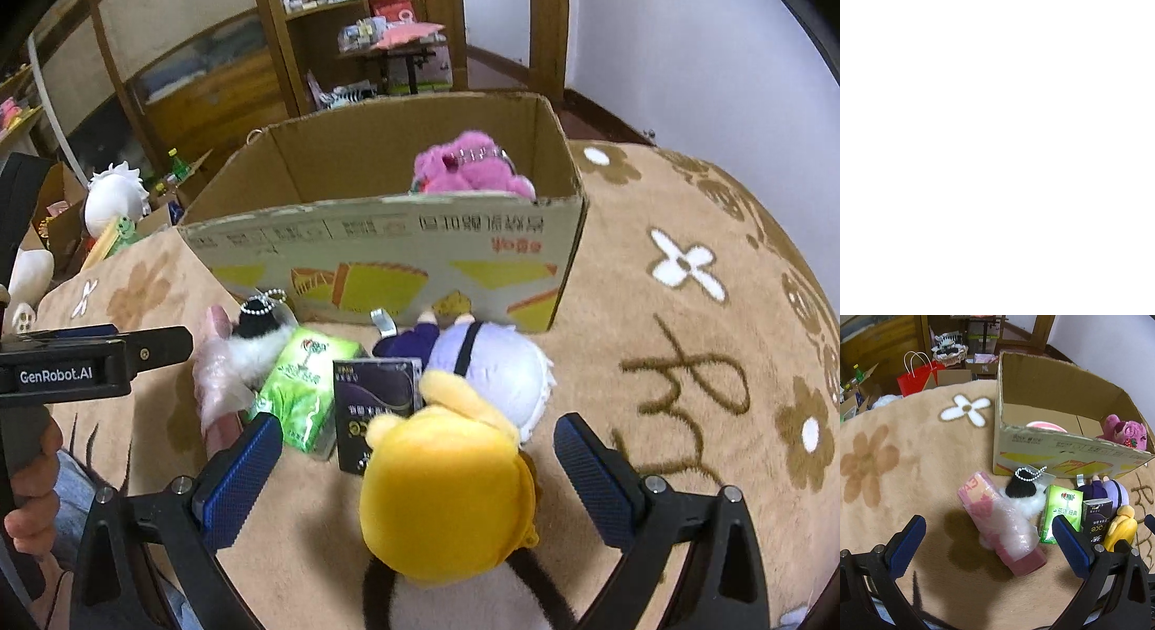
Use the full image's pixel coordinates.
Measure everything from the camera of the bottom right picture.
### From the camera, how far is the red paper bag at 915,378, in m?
I'd estimate 0.497 metres.

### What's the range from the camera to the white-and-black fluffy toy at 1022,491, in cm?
About 16.9 centimetres.

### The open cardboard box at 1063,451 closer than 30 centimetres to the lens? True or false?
True.

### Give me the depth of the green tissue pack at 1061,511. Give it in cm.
Its depth is about 16.6 centimetres.

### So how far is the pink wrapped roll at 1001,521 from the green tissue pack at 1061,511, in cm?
It comes to 7.6 centimetres.

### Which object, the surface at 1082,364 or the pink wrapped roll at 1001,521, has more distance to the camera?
The farther one is the surface at 1082,364.

